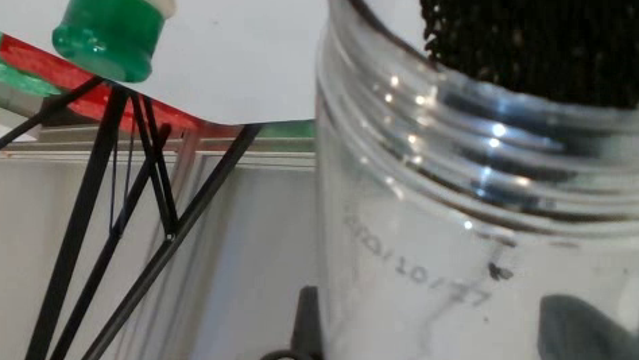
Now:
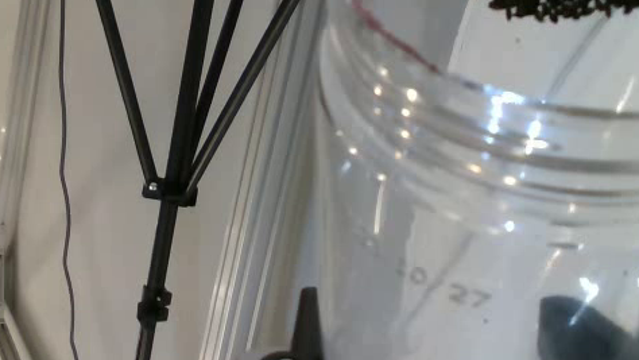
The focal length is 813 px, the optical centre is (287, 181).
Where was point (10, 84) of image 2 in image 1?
out of view
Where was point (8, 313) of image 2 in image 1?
out of view
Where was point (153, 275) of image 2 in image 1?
out of view
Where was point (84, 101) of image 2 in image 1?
out of view
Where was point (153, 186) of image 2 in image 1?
out of view
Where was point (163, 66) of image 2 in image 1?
[26, 312]
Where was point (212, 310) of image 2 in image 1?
out of view
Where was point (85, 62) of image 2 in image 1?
out of view
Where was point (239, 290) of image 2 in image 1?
out of view
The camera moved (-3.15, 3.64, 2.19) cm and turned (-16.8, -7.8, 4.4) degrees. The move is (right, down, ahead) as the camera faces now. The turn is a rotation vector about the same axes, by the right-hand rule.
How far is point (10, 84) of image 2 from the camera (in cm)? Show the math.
Match in image 1: out of view, so can't triangulate
Estimated depth ≈ 294.8 cm
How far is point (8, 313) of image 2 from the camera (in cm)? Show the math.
Match in image 1: out of view, so can't triangulate
Estimated depth ≈ 320.2 cm
